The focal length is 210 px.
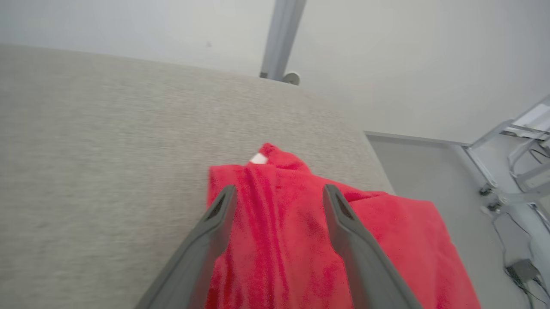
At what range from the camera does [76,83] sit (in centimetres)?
21.0

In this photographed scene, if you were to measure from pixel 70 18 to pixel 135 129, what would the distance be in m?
0.30

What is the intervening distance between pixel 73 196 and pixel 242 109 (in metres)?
0.17

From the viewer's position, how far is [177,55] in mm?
396

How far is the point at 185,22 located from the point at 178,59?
0.07 metres

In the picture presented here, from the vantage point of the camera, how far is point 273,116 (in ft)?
0.85

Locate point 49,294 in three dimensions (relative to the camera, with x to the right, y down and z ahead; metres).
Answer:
(-0.124, 0.078, 0.107)

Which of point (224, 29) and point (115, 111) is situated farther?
point (224, 29)

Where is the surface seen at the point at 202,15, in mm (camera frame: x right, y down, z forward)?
(-121, -233, 352)

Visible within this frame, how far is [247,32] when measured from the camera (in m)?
0.39

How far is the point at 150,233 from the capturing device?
0.14 metres

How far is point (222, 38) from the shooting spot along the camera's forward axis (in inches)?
15.34

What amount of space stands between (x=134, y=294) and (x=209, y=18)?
1.299 ft

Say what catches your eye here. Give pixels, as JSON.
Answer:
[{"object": "garment", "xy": [387, 240]}]

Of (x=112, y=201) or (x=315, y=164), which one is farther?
(x=315, y=164)

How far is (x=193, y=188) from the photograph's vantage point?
0.17 meters

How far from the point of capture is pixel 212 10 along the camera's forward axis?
350 mm

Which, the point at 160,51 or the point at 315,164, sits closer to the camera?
the point at 315,164
